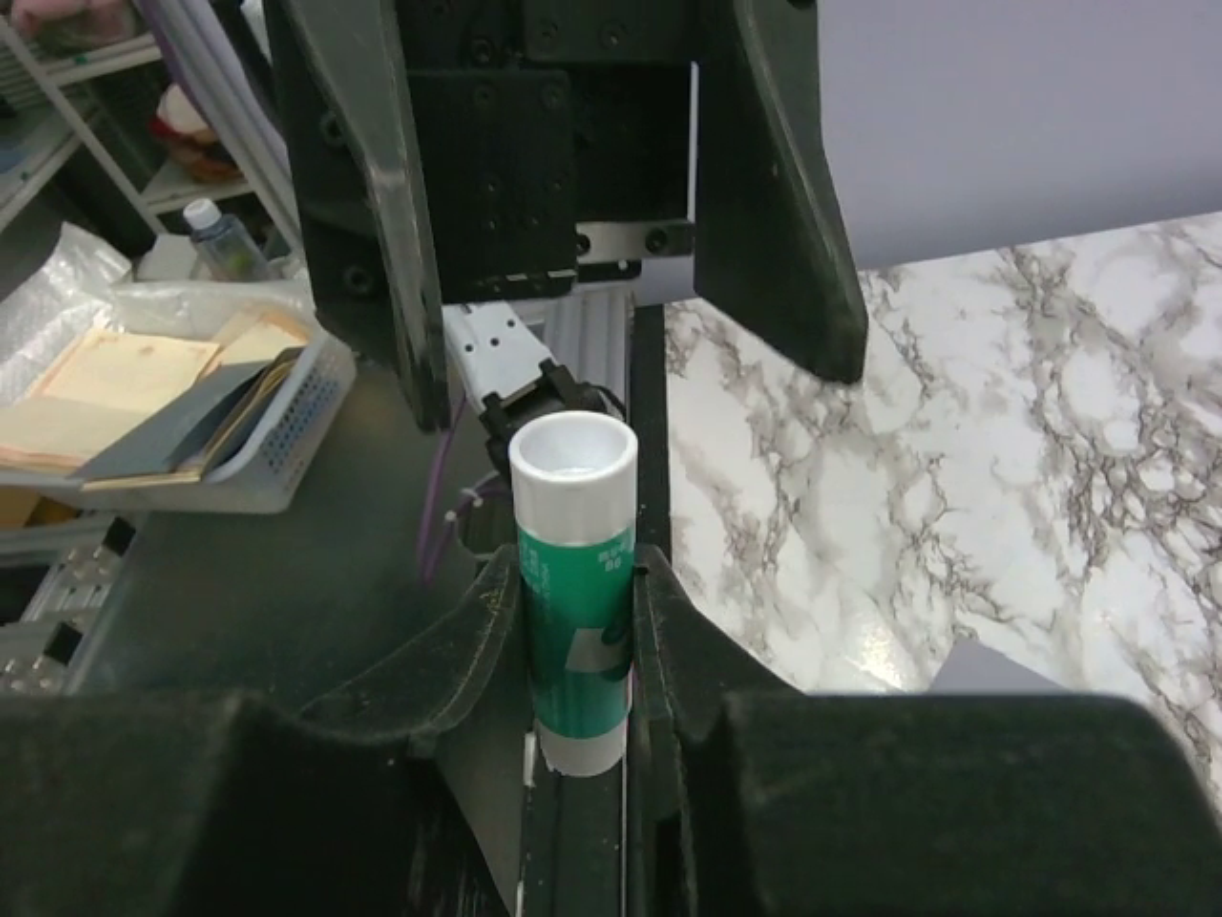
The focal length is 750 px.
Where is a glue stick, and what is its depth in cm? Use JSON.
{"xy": [569, 457], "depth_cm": 11.1}
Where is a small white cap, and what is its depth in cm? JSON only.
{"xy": [201, 214], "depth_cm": 79.0}
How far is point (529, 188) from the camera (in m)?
0.17
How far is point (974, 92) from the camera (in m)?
0.66
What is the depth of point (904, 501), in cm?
57.7
